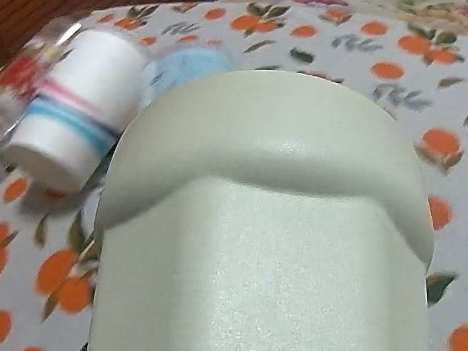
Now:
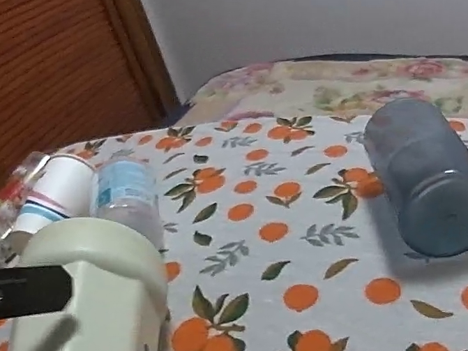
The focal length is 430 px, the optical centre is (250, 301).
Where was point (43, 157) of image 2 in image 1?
[69, 26]
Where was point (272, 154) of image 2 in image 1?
[410, 76]
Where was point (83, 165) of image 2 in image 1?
[128, 46]
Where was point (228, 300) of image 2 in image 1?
hidden
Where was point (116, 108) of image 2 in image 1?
out of view
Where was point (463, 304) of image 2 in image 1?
out of view
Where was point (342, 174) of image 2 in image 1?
out of view
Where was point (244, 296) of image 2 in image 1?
hidden
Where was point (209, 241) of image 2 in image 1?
hidden
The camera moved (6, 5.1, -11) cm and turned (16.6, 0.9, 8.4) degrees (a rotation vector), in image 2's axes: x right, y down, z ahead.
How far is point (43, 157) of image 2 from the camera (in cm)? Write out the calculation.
Same point in image 1: (69, 26)
Lens distortion: too large to triangulate
Estimated depth: about 38.8 cm
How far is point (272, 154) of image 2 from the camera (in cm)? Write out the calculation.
Same point in image 1: (410, 76)
Lens distortion: too large to triangulate
Estimated depth: about 37.4 cm
